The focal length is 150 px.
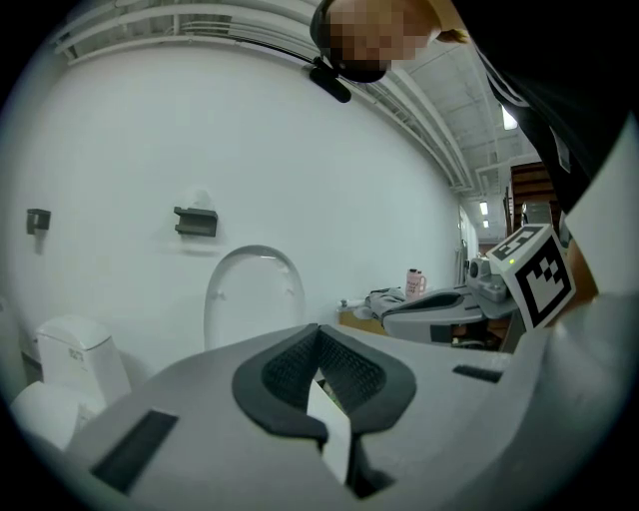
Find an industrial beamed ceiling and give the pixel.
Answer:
(439, 111)

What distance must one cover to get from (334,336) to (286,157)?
0.911m

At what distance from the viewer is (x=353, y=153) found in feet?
3.310

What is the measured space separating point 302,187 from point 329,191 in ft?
0.620

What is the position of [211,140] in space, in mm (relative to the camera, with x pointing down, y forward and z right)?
(-565, 552, -531)

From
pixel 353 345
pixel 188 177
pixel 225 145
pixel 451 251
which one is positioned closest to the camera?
pixel 353 345

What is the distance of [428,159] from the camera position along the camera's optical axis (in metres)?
1.852

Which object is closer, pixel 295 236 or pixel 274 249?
pixel 274 249

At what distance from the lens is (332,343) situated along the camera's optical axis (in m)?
0.088

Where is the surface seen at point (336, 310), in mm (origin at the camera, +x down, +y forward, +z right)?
(367, 921, 122)

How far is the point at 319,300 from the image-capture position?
0.860m

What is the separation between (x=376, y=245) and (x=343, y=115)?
1.108m

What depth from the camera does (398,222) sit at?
1280 millimetres

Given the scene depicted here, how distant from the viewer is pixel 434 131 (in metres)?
1.268

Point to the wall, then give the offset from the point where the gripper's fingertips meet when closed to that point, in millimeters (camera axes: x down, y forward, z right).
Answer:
[301,151], offset (-664, 688, -108)

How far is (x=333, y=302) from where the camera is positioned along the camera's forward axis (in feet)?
2.978

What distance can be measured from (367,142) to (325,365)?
59.53 inches

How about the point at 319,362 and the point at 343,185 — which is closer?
the point at 319,362

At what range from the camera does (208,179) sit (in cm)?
56.8
